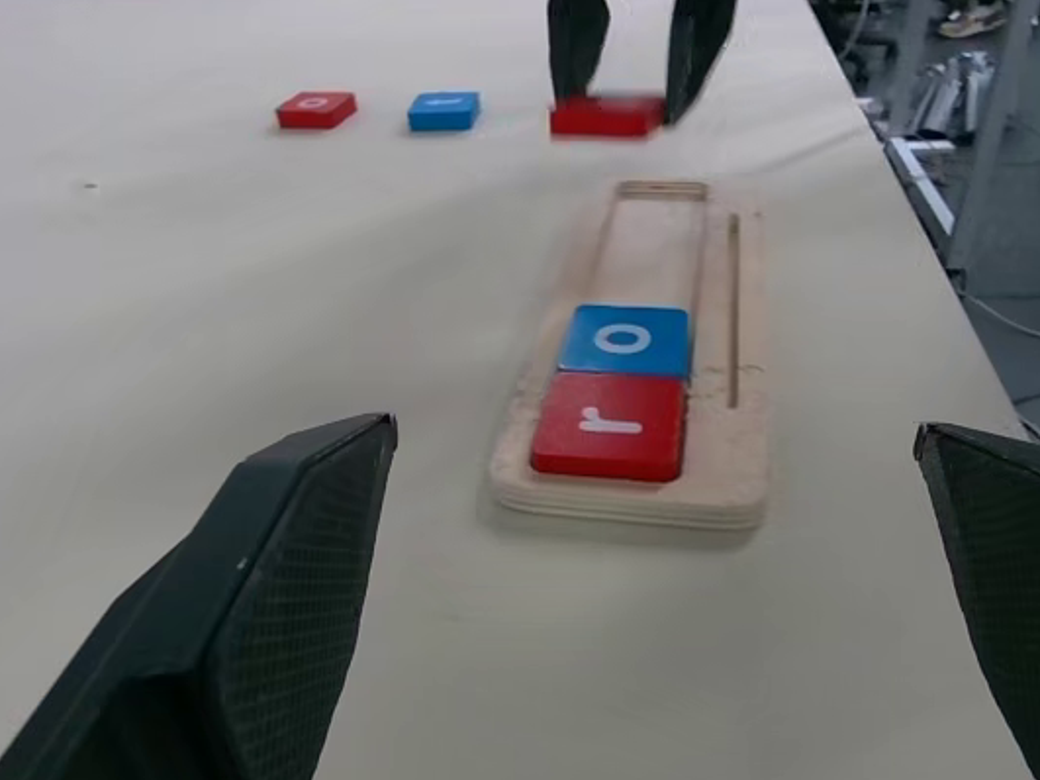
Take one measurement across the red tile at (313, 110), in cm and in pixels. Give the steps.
Real size: about 3.5 cm
Opposite edges: (277, 110), (355, 110)
Apparent size = 355 - 277 = 78 px
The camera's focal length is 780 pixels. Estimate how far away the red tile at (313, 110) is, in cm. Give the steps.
Distance = focal length * real size / apparent size = 780 * 3.5 / 78 = 35.0 cm
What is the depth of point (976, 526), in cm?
8.5
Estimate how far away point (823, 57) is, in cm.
38.5
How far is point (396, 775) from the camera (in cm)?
8.2
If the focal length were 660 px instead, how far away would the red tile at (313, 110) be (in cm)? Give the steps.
Distance = focal length * real size / apparent size = 660 * 3.5 / 78 = 29.6 cm
